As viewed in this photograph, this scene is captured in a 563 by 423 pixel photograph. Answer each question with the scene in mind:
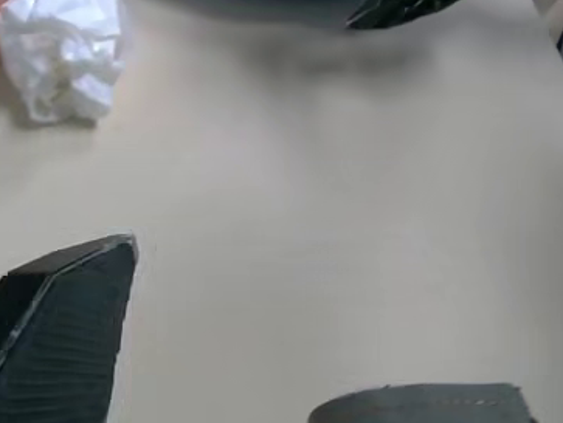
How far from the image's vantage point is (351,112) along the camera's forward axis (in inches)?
10.51

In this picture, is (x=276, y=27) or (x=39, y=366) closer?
(x=39, y=366)

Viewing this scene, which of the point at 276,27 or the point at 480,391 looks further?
the point at 276,27

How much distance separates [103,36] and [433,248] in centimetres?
15.2

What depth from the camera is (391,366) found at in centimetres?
19.1

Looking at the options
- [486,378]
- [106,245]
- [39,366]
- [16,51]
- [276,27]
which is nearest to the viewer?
[39,366]

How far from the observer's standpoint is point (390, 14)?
275mm

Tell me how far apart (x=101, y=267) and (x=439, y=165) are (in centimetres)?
18.7

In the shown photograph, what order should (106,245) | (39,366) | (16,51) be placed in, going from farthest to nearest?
1. (16,51)
2. (106,245)
3. (39,366)

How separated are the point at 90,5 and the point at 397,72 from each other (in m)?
0.139

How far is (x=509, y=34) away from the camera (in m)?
0.318

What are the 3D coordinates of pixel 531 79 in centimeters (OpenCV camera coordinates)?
(12.3, -6.5, 29.4)

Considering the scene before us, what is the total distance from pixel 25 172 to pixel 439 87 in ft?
0.600

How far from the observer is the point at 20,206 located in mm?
220

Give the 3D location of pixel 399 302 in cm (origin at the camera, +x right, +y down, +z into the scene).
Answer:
(4.0, 3.1, 20.5)

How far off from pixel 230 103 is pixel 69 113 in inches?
2.59

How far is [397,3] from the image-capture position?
0.267 meters

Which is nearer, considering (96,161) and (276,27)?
(96,161)

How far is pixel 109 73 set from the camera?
24.7cm

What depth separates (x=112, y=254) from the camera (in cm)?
9.3

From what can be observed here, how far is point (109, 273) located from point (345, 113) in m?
0.190

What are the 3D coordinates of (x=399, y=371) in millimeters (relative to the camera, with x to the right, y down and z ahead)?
(37, 50, 190)

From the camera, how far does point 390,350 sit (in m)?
0.194
